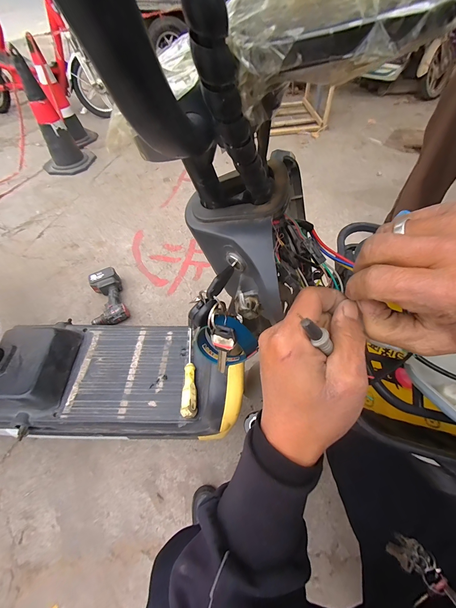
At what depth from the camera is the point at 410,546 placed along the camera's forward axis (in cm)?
41.7

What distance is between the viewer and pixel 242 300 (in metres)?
0.228

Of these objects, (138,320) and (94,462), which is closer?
(94,462)

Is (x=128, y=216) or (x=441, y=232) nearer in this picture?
(x=441, y=232)

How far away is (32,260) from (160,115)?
1.450 m

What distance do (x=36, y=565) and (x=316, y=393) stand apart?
946 mm

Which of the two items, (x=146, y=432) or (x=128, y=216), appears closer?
(x=146, y=432)

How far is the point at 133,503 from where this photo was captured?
72.6 centimetres

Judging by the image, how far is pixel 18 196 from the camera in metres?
1.504

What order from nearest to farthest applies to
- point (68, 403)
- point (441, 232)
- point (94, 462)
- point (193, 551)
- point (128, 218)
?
point (441, 232)
point (193, 551)
point (68, 403)
point (94, 462)
point (128, 218)

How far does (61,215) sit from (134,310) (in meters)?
0.798

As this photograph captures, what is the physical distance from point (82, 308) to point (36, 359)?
22.24 inches

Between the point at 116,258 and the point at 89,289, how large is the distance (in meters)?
0.197

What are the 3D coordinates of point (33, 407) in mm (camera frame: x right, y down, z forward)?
(-397, 212, 534)

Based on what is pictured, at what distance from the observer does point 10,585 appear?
63.9cm

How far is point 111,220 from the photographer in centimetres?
138.5

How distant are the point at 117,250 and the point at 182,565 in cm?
126.3

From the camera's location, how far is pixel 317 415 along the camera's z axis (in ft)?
0.576

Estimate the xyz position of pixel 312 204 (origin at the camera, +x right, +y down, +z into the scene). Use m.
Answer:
(0.448, -0.523, 1.380)

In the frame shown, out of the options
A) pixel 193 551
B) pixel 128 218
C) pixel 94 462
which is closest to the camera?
pixel 193 551

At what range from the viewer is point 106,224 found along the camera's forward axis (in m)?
1.370

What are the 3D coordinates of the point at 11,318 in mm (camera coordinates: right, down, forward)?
(-872, 60, 1052)

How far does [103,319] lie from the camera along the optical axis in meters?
1.005
